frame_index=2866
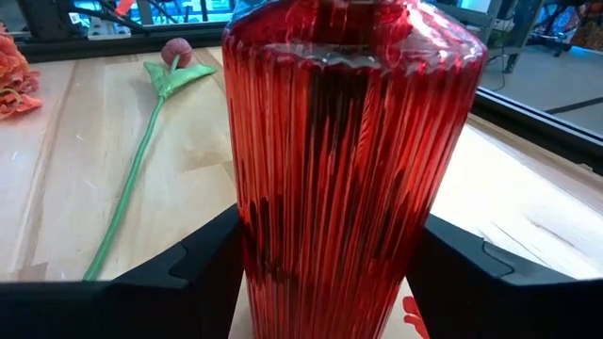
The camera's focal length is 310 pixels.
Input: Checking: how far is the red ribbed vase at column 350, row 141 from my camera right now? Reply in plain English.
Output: I'd say 57 mm.
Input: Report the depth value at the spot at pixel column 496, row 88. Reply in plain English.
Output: Around 2724 mm.
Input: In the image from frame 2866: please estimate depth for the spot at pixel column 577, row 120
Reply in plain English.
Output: Maybe 2259 mm.
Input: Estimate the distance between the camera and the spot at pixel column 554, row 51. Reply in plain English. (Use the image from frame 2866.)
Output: Estimated at 3687 mm.
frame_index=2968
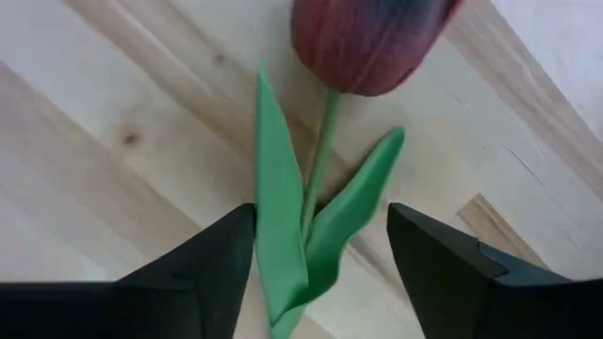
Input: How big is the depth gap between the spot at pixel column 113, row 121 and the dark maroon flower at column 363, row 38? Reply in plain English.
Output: Depth difference is 38 mm.
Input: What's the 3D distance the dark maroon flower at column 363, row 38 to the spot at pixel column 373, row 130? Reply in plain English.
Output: Looks like 44 mm.
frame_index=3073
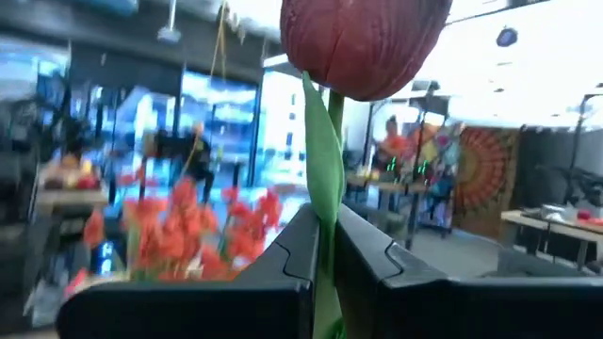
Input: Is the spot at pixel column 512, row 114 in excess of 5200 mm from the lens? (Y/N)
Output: N.
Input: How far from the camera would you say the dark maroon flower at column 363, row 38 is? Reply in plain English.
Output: Approximately 93 mm.
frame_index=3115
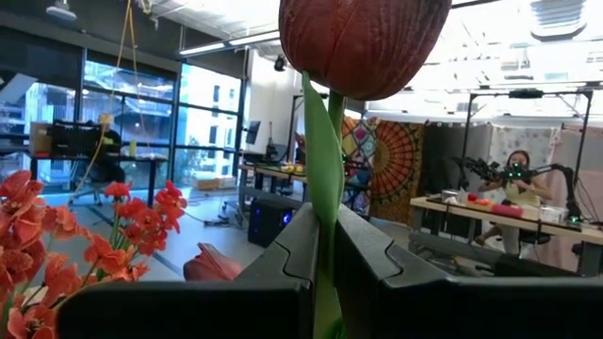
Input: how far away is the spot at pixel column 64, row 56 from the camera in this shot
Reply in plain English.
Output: That's 4044 mm.
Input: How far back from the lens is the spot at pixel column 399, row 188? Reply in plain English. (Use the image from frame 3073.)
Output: The camera is 3820 mm from the spot at pixel column 399, row 188.
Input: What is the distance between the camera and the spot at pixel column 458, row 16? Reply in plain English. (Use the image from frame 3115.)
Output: 3773 mm or so.
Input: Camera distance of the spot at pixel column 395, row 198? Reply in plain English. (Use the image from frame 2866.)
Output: Depth: 67 mm.
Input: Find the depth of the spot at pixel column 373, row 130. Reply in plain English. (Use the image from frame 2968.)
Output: Roughly 114 mm.
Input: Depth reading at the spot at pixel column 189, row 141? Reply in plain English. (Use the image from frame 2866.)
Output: Roughly 239 mm.
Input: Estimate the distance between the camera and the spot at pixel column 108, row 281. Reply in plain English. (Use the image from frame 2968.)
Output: It's 132 mm away.
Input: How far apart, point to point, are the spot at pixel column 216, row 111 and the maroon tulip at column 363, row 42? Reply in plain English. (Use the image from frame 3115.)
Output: roughly 5733 mm
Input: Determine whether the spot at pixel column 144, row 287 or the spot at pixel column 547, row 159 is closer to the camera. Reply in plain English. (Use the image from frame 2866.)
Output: I'd say the spot at pixel column 144, row 287.
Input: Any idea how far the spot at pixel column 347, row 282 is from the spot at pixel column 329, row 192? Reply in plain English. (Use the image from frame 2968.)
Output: 42 mm
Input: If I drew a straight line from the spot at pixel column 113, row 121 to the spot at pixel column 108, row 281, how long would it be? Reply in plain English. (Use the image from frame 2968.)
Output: approx 70 mm
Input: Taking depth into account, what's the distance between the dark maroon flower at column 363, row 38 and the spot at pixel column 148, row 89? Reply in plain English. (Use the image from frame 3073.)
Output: It's about 4711 mm.
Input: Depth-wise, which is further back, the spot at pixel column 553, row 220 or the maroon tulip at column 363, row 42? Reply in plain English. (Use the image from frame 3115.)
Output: The spot at pixel column 553, row 220 sits farther back.
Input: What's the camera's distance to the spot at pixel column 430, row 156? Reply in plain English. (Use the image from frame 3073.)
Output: Close to 4610 mm.
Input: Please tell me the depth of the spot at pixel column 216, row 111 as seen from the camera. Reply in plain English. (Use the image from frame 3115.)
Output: It's roughly 5537 mm from the lens.
